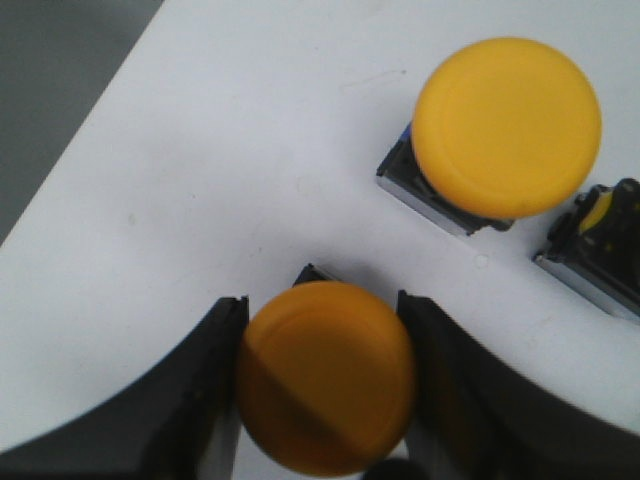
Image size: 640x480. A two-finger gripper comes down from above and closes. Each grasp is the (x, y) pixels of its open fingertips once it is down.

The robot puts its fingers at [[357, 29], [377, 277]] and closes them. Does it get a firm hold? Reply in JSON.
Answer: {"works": false, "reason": "slips"}

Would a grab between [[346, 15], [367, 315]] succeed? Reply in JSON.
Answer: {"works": false, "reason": "slips"}

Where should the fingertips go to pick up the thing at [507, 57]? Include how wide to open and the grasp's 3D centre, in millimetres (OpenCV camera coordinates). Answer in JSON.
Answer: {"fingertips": [[401, 63], [546, 247]], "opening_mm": 62, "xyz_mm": [40, -17, 131]}

